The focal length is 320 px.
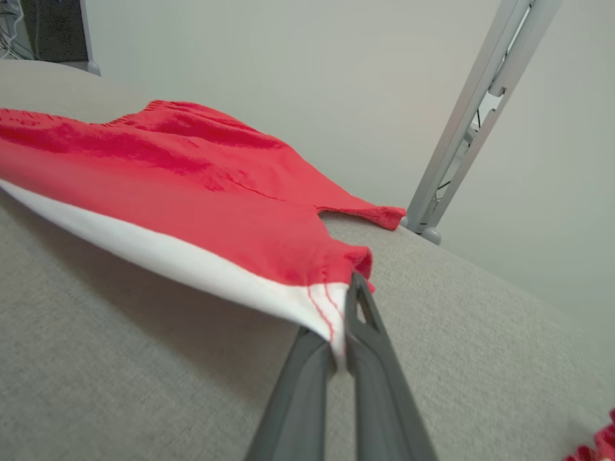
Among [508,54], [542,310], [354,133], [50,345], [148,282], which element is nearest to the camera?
[50,345]

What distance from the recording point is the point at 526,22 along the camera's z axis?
1.435 ft

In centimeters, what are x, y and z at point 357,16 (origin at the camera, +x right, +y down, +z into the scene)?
(8.6, -36.7, 56.1)

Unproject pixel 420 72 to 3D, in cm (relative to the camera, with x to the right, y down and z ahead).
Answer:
(19.0, -26.6, 53.5)

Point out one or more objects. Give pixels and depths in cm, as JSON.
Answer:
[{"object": "metal post", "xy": [473, 114], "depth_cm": 51.8}]

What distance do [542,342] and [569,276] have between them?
1.263ft

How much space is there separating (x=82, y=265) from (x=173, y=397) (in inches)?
4.20

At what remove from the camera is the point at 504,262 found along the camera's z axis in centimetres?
57.2

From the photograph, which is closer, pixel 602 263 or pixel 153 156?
pixel 153 156

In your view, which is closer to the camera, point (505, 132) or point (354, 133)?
point (505, 132)

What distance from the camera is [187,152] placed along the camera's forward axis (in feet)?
0.994

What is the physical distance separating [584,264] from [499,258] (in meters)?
0.135

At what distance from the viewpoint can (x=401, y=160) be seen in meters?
0.610

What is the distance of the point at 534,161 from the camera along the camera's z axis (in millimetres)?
490

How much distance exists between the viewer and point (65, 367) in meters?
0.152

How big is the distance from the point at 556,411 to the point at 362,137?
0.547 metres

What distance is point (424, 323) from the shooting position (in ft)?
0.730

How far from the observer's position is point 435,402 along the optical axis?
0.559 ft
